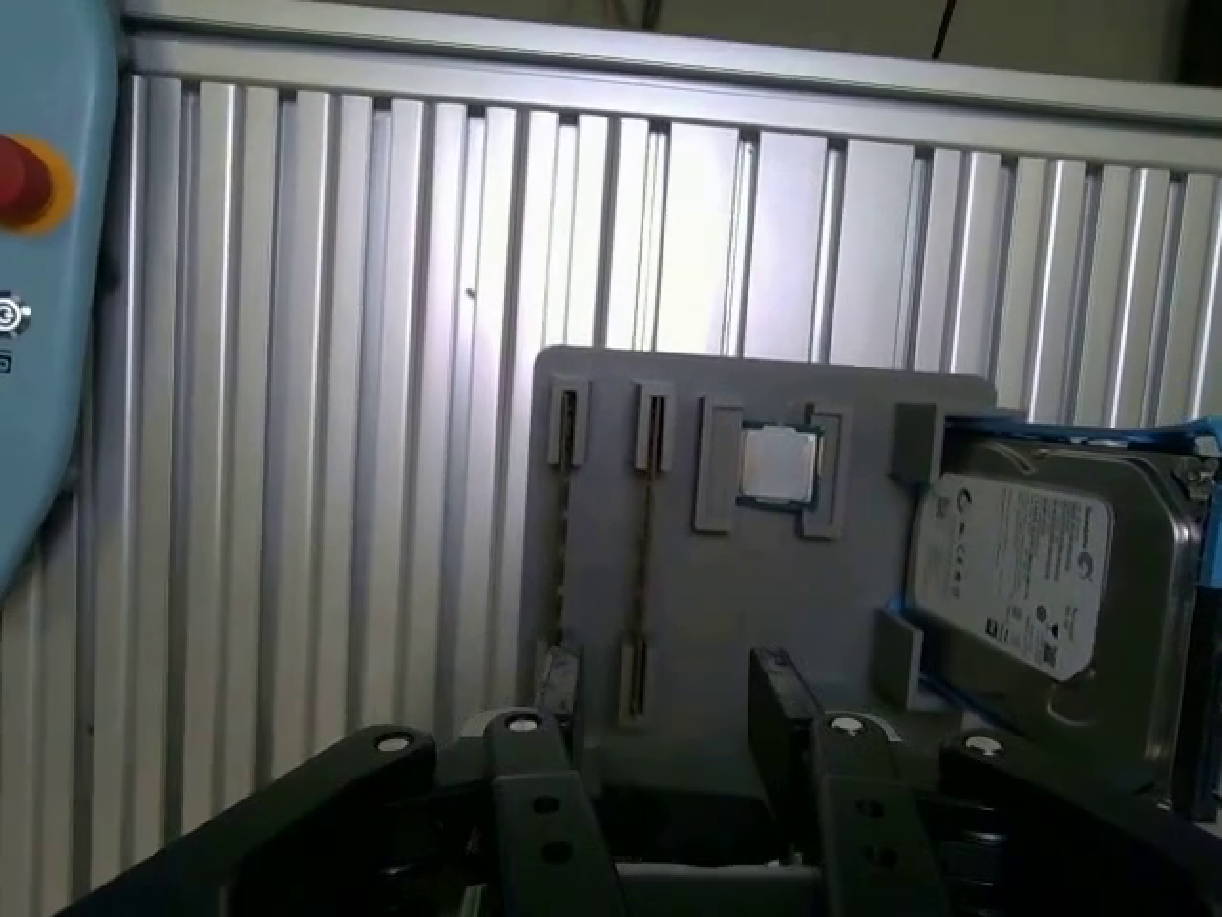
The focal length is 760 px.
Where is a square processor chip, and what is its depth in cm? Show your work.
Location: (778, 465)
Edge pixels: (775, 505), (780, 427)
Size in the image = √((780 - 775)² + (505 - 427)²) = 78 px
Physical size ≈ 3.4 cm
Depth = focal length × physical size / size in the image = 760 × 3.4 / 78 = 33.1 cm
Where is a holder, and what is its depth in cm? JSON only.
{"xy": [764, 595], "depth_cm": 33.7}
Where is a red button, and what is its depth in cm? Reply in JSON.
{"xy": [21, 182], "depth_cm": 26.9}
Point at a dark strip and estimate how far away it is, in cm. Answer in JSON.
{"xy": [644, 554], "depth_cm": 33.0}
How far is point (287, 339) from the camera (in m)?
0.328
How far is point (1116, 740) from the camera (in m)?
0.210
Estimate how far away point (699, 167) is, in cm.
32.8
